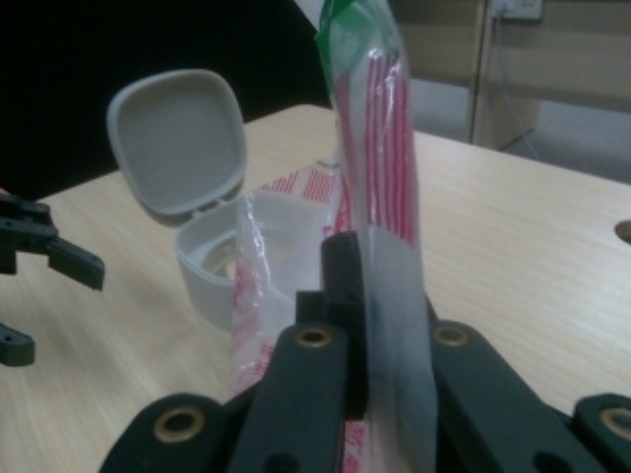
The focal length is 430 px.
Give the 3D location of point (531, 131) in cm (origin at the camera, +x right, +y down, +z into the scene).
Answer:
(107.5, -52.5, 212.7)

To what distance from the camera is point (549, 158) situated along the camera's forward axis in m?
1.90

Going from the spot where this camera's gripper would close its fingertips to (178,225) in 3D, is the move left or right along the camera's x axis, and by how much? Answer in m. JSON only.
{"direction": "left", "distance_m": 0.090}

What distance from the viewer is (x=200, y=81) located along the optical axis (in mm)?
236

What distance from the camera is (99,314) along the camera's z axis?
0.34 meters

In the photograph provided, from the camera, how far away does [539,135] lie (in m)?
2.11

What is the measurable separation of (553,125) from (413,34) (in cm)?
92.2

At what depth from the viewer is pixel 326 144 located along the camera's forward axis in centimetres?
57.9

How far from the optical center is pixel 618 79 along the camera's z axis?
1.37 metres

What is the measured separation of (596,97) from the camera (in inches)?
56.72

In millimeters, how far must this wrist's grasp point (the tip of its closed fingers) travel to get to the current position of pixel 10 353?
185

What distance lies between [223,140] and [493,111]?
71.40 inches

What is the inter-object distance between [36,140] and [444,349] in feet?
2.70

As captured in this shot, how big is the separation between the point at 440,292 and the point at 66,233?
385mm

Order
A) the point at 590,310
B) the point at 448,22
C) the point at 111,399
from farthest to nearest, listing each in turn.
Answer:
the point at 448,22 > the point at 590,310 > the point at 111,399

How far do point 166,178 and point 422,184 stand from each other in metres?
0.30

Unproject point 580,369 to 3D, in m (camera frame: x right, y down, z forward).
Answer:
(0.162, 0.081, 0.260)

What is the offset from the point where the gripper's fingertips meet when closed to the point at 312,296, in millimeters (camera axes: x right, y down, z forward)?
(-9, 4, -22)

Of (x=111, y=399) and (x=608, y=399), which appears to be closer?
(x=608, y=399)

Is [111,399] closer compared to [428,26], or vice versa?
[111,399]

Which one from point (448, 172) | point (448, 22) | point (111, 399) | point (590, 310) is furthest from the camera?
point (448, 22)

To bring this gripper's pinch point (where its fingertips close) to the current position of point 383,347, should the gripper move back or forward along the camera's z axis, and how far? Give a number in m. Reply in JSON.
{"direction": "back", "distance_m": 0.040}

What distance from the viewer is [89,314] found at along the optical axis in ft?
1.13

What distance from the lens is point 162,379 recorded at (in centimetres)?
28.2

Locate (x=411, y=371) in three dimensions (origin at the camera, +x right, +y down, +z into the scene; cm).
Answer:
(1.5, 2.1, 6.7)

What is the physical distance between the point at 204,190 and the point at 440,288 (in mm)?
191
